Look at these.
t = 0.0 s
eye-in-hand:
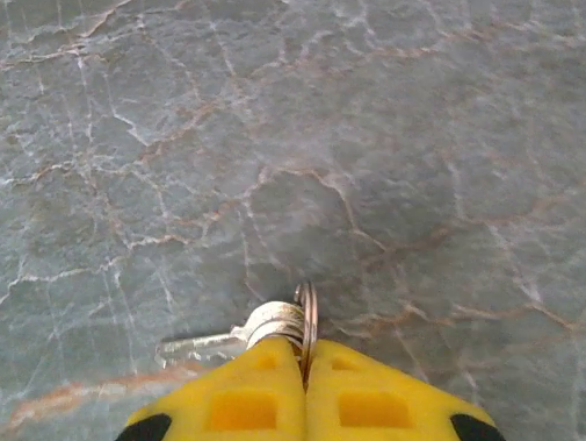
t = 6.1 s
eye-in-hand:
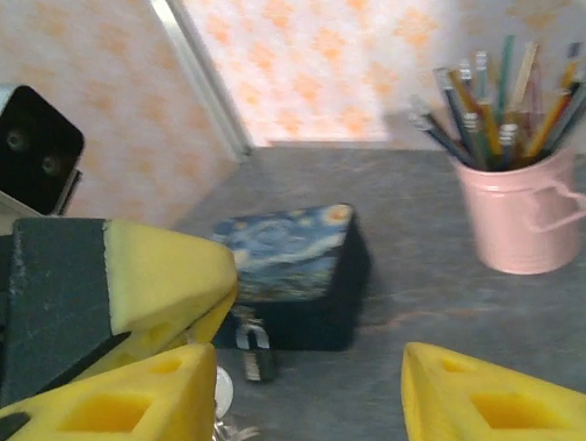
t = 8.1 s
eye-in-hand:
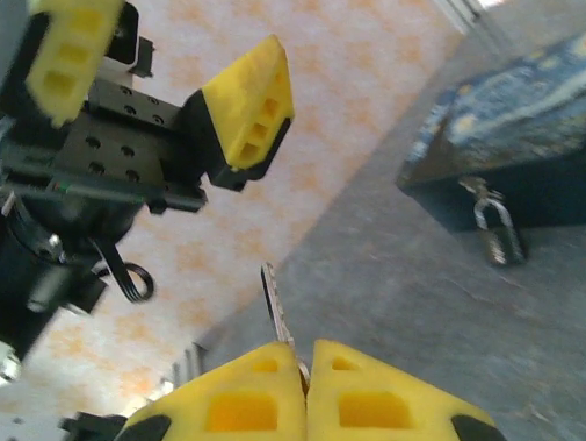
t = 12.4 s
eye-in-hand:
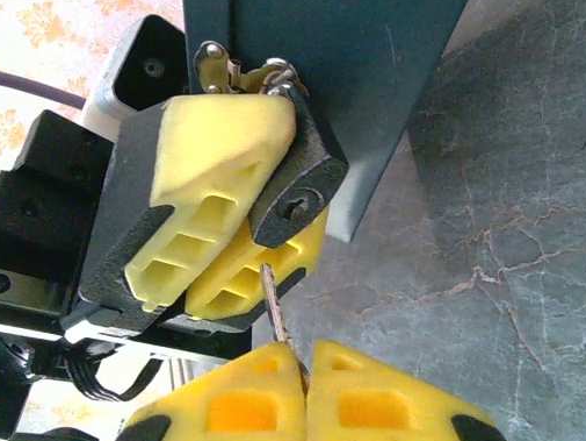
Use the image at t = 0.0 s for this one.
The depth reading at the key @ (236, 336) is 10.7 centimeters.
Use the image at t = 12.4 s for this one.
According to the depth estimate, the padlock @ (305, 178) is 10.7 centimeters from the camera.
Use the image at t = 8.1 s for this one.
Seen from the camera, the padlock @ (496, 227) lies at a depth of 34.2 centimeters.
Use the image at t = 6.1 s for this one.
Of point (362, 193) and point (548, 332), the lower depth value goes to point (548, 332).
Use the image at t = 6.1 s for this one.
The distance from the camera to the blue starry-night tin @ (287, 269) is 42.0 centimeters.
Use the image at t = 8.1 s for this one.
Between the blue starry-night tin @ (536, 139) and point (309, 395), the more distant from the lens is the blue starry-night tin @ (536, 139).
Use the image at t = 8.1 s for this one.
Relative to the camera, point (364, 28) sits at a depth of 72.6 centimeters.
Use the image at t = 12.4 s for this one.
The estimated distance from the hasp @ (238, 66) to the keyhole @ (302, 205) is 4.9 centimeters.
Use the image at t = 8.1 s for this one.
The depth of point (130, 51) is 25.7 centimeters.
